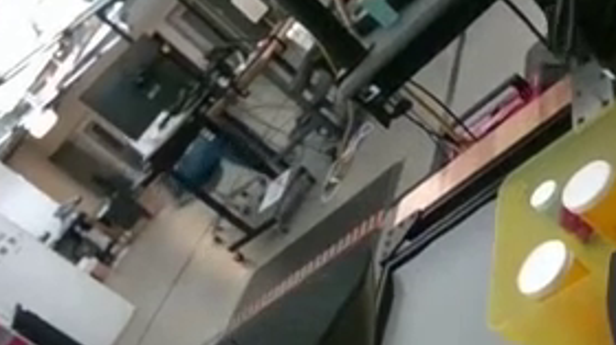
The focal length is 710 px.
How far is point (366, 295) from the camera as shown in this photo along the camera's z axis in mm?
92

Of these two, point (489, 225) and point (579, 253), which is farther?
point (489, 225)

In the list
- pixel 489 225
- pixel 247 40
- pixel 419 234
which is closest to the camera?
pixel 489 225

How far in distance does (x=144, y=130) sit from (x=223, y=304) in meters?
1.150

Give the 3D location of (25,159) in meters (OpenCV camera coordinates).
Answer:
(-1.915, -0.097, 5.320)

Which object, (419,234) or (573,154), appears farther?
(419,234)

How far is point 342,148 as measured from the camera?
4.601 meters

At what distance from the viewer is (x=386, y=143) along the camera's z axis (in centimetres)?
405.5

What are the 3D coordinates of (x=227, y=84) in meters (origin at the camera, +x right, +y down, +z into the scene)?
(-0.485, -0.562, 4.669)

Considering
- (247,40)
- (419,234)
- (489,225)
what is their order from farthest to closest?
1. (247,40)
2. (419,234)
3. (489,225)

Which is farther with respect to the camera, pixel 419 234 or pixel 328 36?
pixel 328 36

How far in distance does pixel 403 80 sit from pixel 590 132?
540 millimetres

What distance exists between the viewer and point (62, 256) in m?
5.345

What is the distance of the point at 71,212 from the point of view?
5.404 metres

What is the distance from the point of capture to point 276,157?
4.729m

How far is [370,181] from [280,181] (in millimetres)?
971

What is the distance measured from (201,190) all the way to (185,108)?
0.519 metres

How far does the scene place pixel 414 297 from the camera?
29.66 inches

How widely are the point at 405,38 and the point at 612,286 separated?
0.962 meters

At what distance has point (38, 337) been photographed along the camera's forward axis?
426.6 centimetres

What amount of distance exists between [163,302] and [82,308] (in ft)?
1.784

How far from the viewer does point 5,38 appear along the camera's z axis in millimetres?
5201

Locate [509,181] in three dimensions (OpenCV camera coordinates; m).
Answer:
(0.176, 0.008, 0.604)
